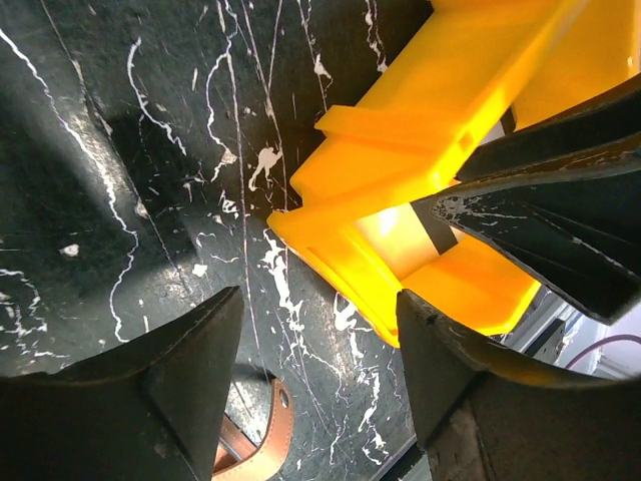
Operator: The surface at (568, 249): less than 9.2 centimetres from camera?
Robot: No.
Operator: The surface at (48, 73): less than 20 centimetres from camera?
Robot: Yes.
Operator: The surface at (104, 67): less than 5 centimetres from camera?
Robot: No.
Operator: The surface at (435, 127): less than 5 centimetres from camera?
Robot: No.
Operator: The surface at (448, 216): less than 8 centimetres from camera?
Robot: No.
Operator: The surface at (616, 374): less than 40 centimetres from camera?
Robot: No.
